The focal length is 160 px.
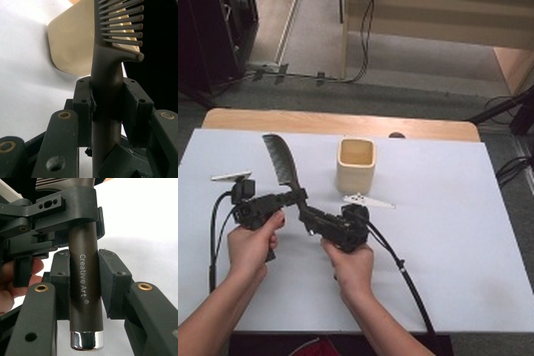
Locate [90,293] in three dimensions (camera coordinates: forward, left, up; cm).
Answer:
(8.8, 0.0, -1.4)

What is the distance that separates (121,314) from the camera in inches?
3.19

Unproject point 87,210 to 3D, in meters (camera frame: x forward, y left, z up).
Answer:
(0.084, 0.001, 0.029)

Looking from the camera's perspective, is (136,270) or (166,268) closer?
(166,268)

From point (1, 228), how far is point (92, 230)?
0.194 ft

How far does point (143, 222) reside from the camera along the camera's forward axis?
0.780 feet

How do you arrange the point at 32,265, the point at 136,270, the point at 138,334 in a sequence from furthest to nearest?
1. the point at 136,270
2. the point at 32,265
3. the point at 138,334

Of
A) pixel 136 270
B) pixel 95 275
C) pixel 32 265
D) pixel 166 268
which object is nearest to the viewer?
pixel 95 275

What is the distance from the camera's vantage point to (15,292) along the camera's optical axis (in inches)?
5.65

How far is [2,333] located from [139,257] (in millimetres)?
174

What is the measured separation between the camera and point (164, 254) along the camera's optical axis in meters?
0.184

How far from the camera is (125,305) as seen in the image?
0.077 metres

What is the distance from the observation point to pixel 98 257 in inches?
3.87

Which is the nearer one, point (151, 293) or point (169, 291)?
point (151, 293)

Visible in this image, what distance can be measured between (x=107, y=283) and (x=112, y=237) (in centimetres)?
18.7

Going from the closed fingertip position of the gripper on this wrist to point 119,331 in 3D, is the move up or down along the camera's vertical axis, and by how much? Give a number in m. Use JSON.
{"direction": "down", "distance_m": 0.056}

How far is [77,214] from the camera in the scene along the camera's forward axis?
8.2 centimetres

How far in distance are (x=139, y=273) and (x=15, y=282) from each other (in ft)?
0.429

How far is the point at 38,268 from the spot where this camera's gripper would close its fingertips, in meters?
0.059

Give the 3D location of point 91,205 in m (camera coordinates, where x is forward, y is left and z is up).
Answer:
(0.085, -0.001, 0.032)

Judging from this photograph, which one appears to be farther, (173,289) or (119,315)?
(173,289)

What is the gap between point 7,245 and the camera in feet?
0.460

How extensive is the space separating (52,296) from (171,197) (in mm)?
241

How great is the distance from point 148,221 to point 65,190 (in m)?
0.175

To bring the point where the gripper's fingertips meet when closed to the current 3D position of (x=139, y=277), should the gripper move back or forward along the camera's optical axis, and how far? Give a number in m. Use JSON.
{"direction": "forward", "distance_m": 0.071}

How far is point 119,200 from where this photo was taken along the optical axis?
31.6 centimetres

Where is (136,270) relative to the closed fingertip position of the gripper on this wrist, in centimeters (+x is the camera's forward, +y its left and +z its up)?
(8.0, -5.7, 0.3)
